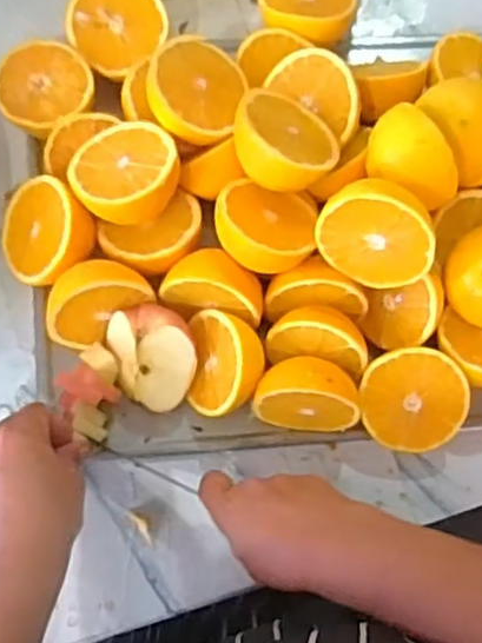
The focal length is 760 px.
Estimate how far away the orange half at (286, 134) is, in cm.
53.3
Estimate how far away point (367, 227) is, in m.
0.50
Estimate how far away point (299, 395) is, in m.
0.52
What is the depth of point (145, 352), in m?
0.52
